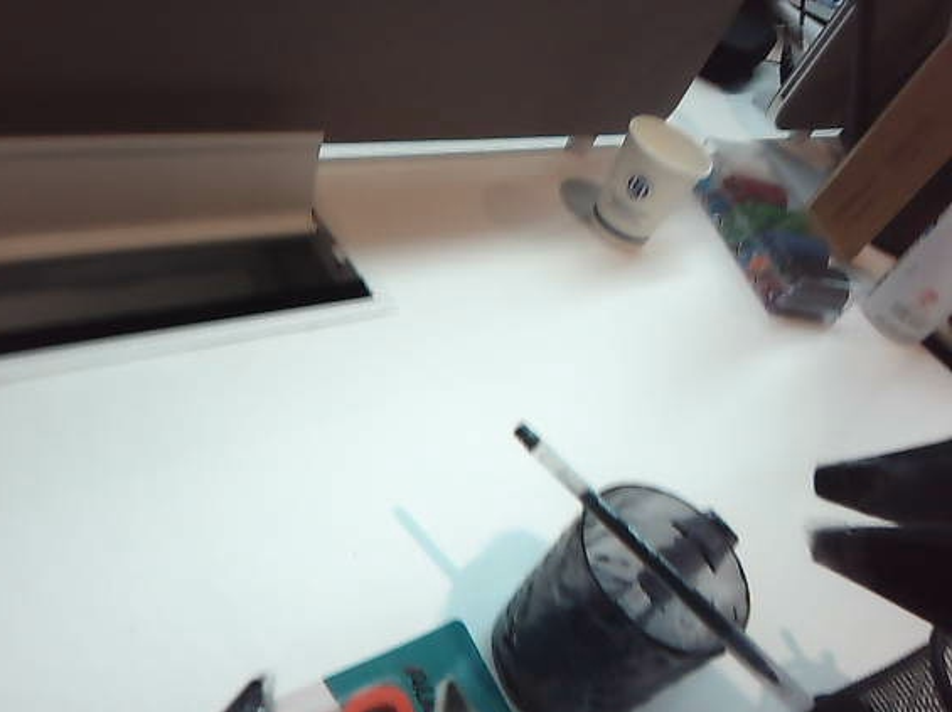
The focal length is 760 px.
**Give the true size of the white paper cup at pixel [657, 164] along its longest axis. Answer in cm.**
About 9.5 cm.

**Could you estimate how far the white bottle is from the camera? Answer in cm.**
About 68.6 cm.

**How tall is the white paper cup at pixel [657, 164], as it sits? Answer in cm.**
About 8.6 cm.

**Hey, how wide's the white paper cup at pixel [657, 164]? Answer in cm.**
About 6.0 cm.

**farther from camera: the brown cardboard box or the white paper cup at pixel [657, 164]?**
The brown cardboard box.

